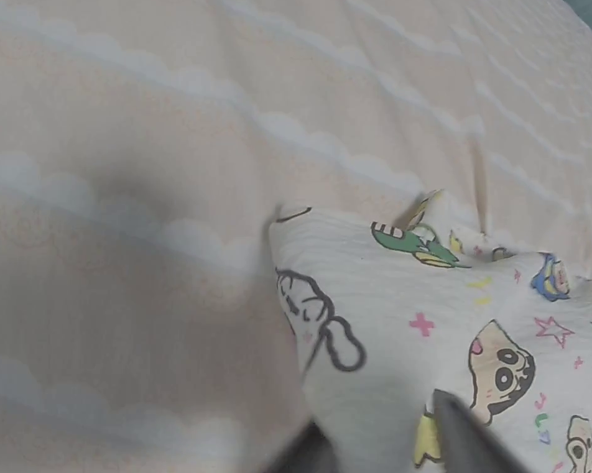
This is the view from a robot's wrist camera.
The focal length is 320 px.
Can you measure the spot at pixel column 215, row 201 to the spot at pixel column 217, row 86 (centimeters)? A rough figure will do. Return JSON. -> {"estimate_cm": 7}
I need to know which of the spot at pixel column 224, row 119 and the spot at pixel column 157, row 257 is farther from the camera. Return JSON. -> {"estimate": "spot at pixel column 224, row 119"}
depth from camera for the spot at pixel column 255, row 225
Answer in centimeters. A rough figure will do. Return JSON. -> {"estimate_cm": 15}
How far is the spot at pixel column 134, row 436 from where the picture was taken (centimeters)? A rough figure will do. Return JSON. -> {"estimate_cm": 11}
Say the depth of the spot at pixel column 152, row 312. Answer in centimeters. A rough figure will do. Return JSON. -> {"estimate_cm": 13}
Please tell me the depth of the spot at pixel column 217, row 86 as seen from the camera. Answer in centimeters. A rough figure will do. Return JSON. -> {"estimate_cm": 17}
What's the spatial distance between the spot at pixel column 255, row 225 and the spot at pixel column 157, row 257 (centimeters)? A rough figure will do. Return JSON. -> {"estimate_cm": 4}
